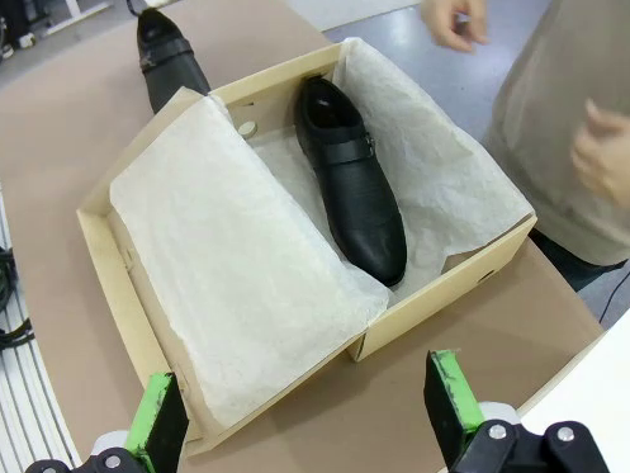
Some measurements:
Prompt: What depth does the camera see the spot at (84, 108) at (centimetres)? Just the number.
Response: 78.1

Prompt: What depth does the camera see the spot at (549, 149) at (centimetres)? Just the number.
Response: 51.5

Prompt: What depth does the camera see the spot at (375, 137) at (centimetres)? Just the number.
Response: 54.5

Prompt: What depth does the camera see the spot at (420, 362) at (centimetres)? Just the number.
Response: 45.6

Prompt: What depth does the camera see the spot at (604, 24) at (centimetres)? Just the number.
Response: 37.8

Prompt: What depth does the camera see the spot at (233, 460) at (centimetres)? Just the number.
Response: 42.2

